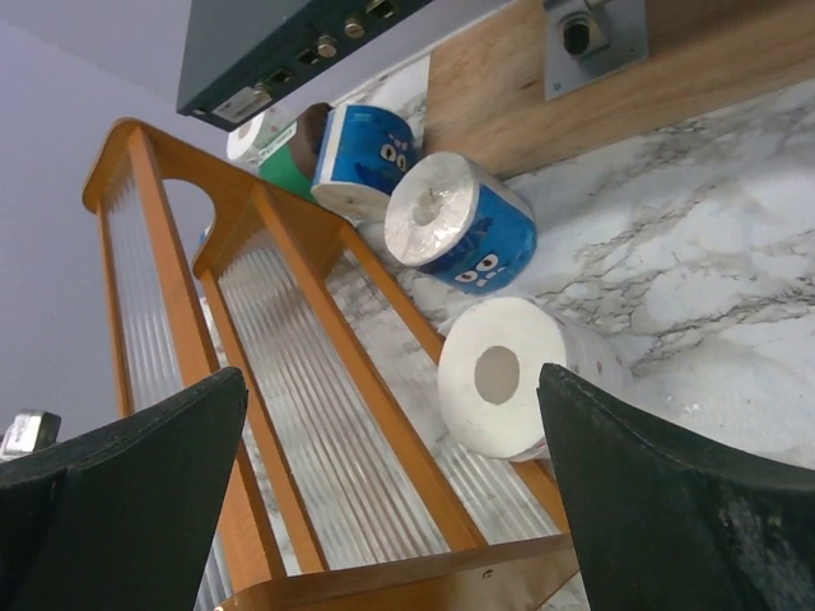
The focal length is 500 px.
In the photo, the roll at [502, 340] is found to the right of the gripper.
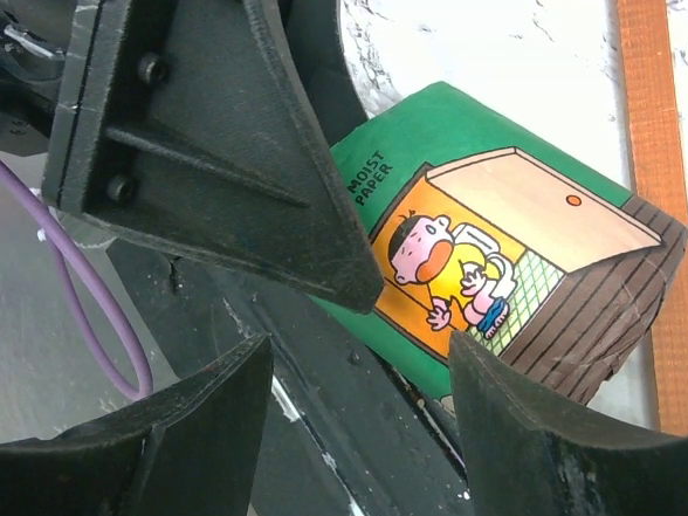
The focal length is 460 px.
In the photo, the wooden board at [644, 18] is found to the right of the gripper.
